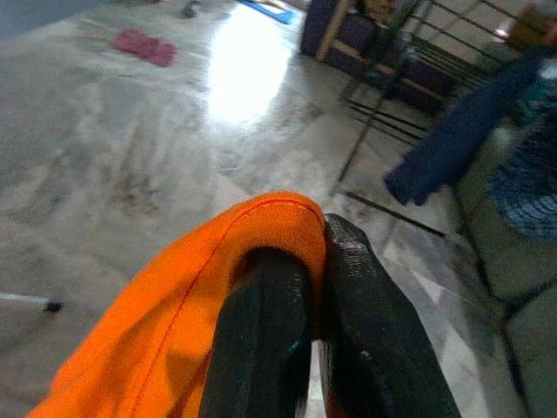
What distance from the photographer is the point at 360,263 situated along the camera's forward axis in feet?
0.218

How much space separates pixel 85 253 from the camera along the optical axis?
34.50 inches

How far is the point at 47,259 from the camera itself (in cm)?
85.0

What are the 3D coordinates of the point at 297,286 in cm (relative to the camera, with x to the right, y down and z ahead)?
(0.3, 1.4, 6.4)

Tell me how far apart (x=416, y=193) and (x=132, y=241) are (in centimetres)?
71.1

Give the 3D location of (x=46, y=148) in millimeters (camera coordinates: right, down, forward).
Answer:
(-672, -173, 1009)

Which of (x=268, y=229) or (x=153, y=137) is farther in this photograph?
(x=153, y=137)

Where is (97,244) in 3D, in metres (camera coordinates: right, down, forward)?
(-0.464, 0.090, 0.895)

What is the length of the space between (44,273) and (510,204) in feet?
3.592

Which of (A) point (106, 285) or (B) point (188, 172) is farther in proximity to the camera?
(B) point (188, 172)

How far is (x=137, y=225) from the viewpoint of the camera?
956mm

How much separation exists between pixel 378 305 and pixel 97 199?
1.040m

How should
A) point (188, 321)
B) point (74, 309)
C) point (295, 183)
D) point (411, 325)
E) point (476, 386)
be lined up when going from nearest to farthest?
1. point (411, 325)
2. point (188, 321)
3. point (74, 309)
4. point (476, 386)
5. point (295, 183)

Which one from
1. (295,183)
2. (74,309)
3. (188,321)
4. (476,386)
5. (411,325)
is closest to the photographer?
(411,325)

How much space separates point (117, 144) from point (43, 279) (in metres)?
0.472

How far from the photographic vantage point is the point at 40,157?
0.984 metres

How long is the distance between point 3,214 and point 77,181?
0.184 meters

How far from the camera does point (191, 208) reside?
105.8 centimetres

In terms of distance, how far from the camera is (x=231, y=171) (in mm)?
1231

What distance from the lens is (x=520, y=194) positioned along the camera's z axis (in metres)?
0.788

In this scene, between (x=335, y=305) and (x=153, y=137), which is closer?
(x=335, y=305)

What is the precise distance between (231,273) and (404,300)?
0.035m

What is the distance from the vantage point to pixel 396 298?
0.208ft
